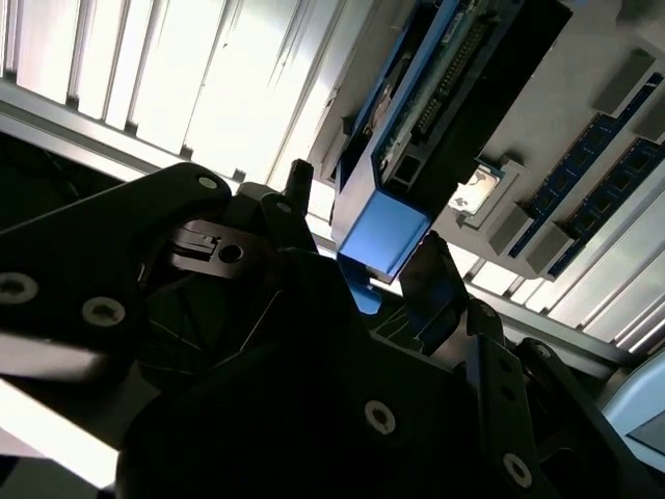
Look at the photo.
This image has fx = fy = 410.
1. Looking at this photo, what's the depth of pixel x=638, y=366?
37.5 centimetres
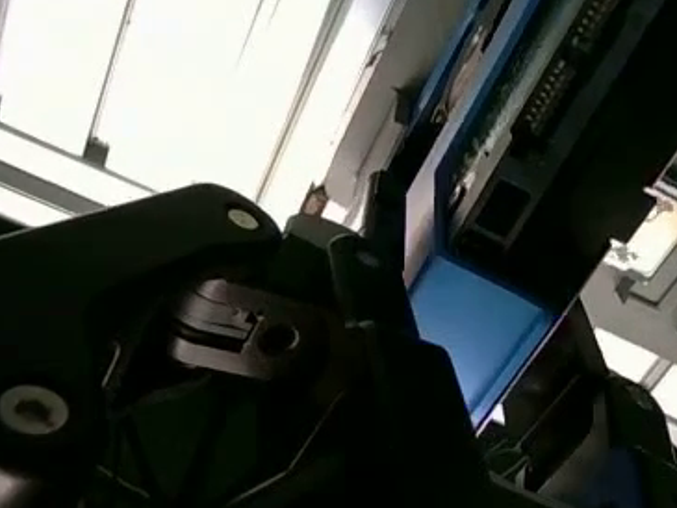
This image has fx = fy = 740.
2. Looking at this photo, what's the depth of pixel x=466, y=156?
12.9 centimetres
